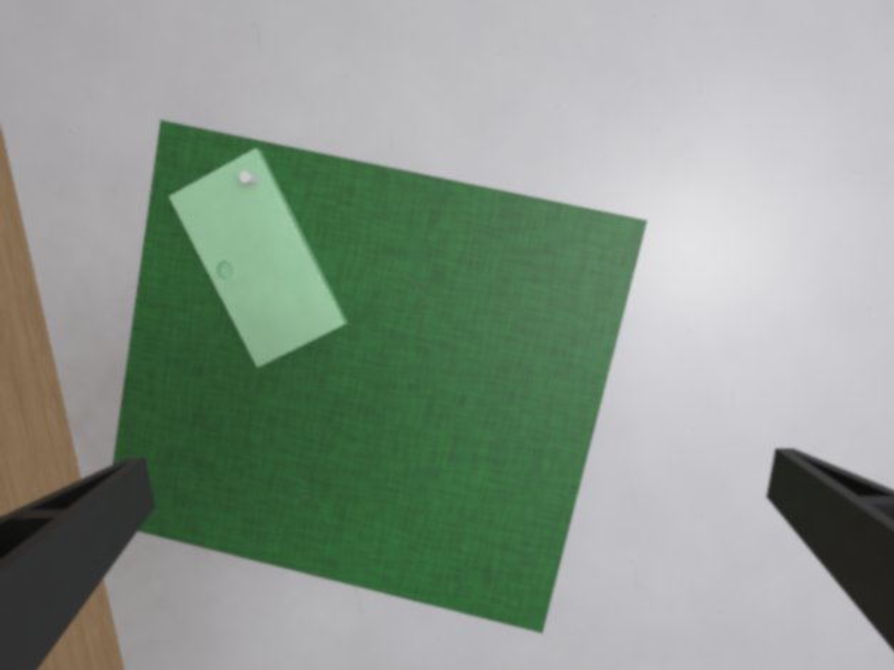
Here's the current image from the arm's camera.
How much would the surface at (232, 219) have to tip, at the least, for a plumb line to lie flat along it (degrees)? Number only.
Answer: 90
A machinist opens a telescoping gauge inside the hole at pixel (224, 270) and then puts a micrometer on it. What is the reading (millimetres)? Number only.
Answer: 12
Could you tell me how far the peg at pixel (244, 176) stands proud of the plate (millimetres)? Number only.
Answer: 14
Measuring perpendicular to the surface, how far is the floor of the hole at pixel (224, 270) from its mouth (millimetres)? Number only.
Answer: 7
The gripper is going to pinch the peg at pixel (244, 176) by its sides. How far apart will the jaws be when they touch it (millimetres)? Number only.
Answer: 7
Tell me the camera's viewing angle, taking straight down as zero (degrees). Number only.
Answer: 8
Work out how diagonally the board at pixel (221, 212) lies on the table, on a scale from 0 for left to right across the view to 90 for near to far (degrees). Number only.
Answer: 64
